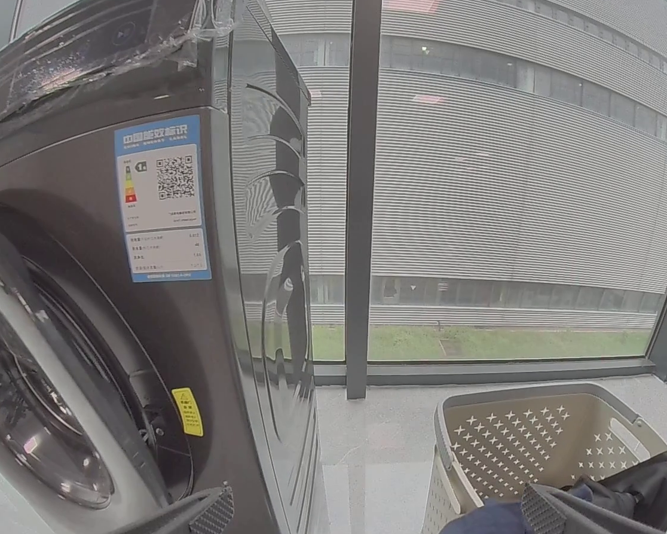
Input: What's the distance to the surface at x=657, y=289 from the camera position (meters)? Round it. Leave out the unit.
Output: 0.96
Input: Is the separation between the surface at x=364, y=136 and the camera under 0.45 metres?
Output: no
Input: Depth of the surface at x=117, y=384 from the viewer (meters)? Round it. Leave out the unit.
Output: 0.26
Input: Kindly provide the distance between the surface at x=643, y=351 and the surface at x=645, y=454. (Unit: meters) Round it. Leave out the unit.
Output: 1.25
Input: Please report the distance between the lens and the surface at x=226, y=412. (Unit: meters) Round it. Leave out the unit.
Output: 0.24
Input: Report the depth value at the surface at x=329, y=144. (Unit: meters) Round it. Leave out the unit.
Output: 0.89
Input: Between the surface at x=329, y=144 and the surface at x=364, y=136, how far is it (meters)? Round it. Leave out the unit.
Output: 0.15
